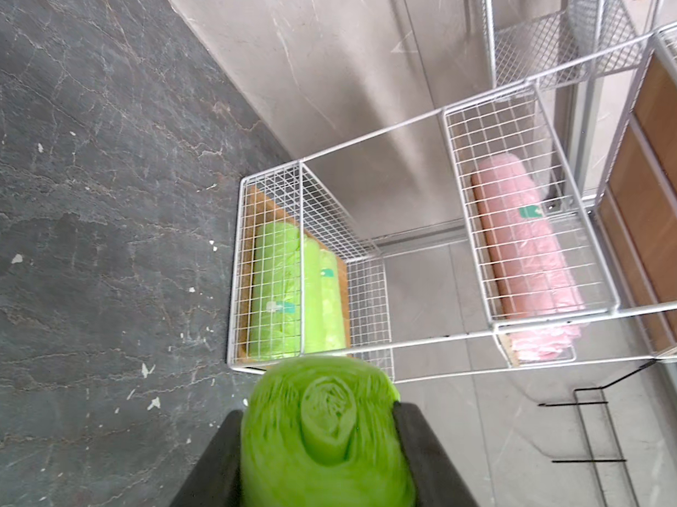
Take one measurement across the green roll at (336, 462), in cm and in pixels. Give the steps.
True size ≈ 3.4 cm
Opposite edges: (241, 462), (406, 462)
Size in the image = 406 − 241 = 165 px
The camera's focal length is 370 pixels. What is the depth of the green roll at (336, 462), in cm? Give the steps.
Depth = focal length × true size ÷ size in the image = 370 × 3.4 ÷ 165 = 7.6 cm
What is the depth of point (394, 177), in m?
0.682
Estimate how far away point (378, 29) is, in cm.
45.0
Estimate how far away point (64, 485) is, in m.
0.210
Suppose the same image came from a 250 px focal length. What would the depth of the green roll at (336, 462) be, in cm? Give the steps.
Depth = focal length × true size ÷ size in the image = 250 × 3.4 ÷ 165 = 5.2 cm
